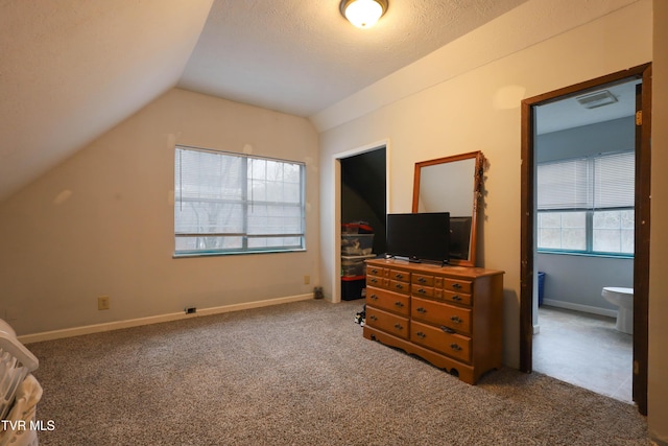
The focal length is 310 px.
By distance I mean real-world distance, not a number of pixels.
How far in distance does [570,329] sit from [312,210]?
133 inches

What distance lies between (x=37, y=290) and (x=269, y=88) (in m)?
3.03

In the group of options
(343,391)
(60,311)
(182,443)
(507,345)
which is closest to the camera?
(182,443)

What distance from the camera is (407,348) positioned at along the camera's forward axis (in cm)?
260

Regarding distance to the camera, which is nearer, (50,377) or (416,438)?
(416,438)

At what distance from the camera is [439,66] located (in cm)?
280

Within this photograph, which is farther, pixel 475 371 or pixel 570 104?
pixel 570 104

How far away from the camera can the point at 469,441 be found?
158 cm

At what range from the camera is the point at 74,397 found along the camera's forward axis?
1947mm

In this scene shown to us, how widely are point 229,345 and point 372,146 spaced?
8.59ft

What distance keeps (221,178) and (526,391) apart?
12.0 feet

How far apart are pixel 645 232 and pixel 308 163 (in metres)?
3.62

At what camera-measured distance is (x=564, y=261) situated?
4.35 m

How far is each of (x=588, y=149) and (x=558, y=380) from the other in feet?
11.2

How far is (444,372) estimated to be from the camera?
232 cm

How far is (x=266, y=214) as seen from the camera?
4.22 meters

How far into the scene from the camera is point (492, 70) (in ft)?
8.33

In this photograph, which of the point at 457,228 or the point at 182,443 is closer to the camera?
the point at 182,443

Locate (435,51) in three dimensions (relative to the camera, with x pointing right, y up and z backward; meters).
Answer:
(0.89, 1.50, -2.72)

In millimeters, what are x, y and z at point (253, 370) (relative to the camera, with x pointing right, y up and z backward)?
(-609, -1107, -2332)

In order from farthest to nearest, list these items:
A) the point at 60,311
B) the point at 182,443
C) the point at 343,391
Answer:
the point at 60,311 > the point at 343,391 > the point at 182,443

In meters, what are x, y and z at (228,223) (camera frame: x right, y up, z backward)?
(-1.34, 0.00, -3.92)

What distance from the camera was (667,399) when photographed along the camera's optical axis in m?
1.58
